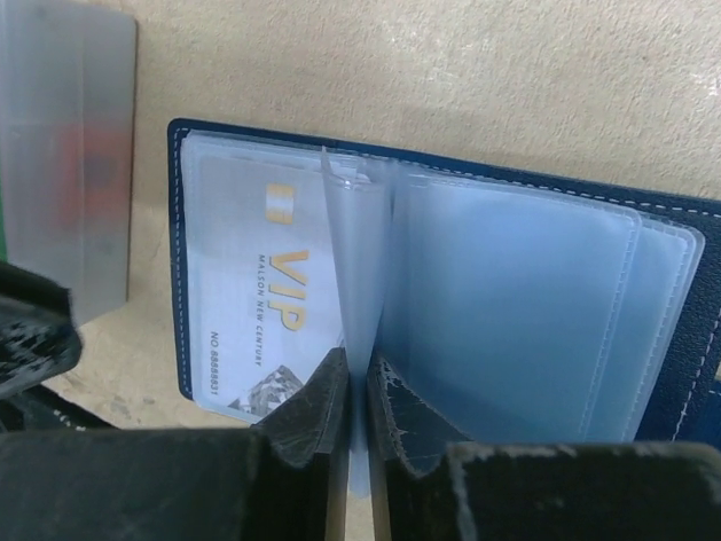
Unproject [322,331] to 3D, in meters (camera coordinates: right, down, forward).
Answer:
(-0.011, 0.018, 0.148)

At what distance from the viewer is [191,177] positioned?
0.15m

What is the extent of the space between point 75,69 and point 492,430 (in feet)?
0.50

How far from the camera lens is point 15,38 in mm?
127

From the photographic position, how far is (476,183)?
117 millimetres

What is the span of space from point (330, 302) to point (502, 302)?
5.0 cm

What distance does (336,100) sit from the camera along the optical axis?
0.14 metres

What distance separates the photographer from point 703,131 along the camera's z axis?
0.344ft

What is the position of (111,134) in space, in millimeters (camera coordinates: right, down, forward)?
(-81, -44, 163)

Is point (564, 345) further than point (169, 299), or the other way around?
point (169, 299)

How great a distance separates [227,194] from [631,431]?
0.403 feet

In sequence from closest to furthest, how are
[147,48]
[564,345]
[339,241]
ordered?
[564,345], [339,241], [147,48]

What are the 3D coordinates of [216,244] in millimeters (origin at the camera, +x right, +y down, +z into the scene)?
(-45, -8, 155)

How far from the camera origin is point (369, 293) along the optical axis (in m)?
0.13

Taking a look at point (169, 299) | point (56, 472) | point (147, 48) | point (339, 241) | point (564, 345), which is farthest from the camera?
point (169, 299)

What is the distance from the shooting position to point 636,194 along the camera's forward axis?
0.363 feet

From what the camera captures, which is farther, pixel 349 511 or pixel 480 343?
pixel 349 511

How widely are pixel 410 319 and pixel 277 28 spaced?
0.09m

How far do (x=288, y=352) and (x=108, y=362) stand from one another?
0.10 m

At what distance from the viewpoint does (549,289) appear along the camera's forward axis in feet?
0.37

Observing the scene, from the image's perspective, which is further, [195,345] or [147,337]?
[147,337]

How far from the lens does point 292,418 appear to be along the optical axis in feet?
0.28

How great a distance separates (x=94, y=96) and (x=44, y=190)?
0.106 ft
